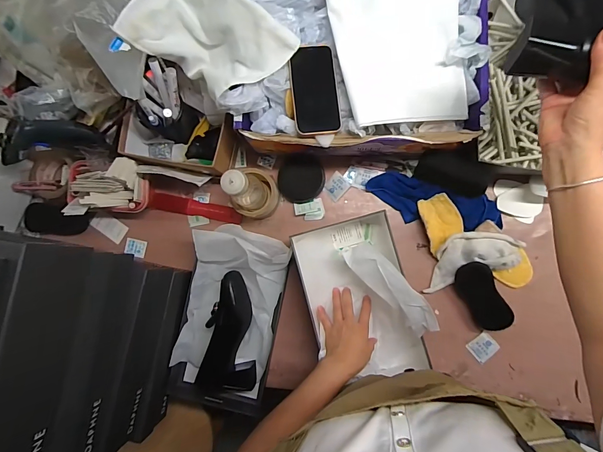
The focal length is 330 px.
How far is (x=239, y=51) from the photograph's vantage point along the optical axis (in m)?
0.529

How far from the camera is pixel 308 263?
2.150ft

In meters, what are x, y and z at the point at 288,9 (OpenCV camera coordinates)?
(-0.020, -0.343, 0.521)

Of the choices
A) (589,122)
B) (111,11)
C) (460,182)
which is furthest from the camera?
(460,182)

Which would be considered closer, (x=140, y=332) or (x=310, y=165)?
(x=140, y=332)

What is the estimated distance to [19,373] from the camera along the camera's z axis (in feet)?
1.076

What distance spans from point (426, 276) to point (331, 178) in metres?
0.268

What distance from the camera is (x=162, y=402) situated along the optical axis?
0.626 meters

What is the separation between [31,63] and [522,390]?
3.555ft

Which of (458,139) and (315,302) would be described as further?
(315,302)

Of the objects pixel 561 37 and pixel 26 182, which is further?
pixel 26 182

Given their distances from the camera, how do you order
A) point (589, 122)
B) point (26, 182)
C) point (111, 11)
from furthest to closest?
1. point (26, 182)
2. point (111, 11)
3. point (589, 122)

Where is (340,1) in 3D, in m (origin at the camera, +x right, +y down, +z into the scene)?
(0.063, -0.356, 0.520)

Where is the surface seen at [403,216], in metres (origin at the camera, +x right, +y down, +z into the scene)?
(0.205, -0.018, 0.654)

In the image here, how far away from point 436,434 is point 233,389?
460mm

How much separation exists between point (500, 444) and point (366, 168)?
0.500m

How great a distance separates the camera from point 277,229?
0.702m

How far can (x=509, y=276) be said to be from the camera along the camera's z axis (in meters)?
0.623

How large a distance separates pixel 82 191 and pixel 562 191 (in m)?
0.765

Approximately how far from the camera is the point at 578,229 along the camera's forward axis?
0.347 metres

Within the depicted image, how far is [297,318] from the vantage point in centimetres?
67.7

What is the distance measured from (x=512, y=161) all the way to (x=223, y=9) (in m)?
0.538

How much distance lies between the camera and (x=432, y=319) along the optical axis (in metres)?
0.519
